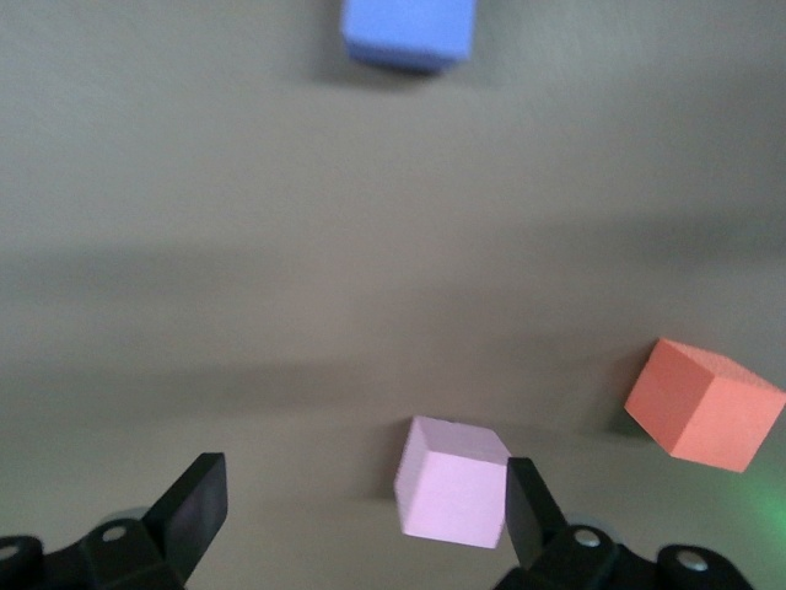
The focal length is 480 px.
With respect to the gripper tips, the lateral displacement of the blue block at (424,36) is 23 millimeters to the right.
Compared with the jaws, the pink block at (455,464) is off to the right.
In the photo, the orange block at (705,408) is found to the right of the gripper.
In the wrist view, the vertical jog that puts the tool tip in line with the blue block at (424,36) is 179 millimeters up.
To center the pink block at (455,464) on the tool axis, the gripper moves 45 millimeters to the right and 48 millimeters down.
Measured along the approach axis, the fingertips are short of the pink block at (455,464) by 121 millimeters.
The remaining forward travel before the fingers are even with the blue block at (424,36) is 71 millimeters.
